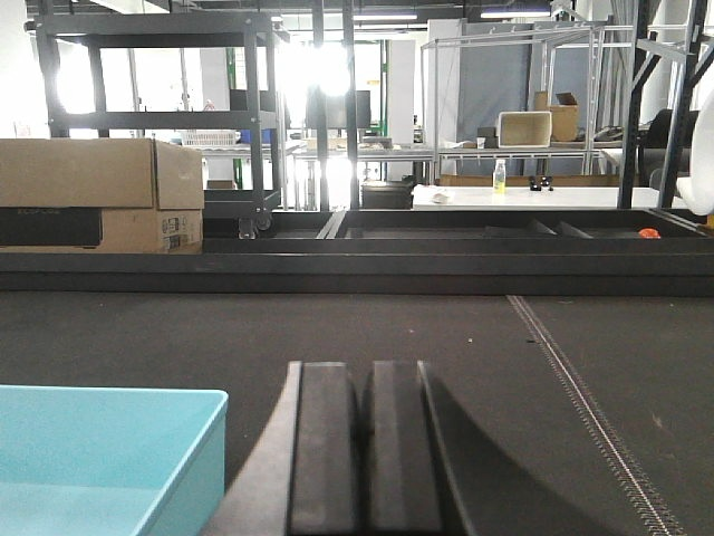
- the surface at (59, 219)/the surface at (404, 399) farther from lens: The surface at (59, 219).
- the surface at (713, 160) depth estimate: 1401mm.
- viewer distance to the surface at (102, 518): 478mm.
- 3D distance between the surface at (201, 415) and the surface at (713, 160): 1426mm.
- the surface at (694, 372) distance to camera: 706mm.
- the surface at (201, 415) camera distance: 495mm.
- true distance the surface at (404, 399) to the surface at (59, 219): 1120mm.
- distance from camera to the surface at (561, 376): 703mm.
